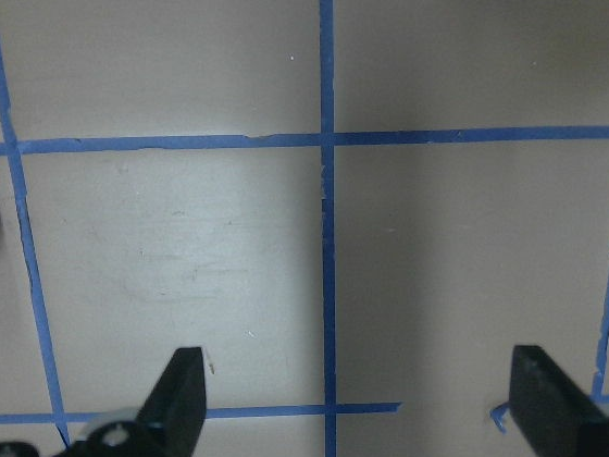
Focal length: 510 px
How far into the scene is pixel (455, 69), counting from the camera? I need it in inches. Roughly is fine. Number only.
15
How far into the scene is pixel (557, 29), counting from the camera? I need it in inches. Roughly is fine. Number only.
14
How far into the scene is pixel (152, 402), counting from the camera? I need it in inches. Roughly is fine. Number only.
4
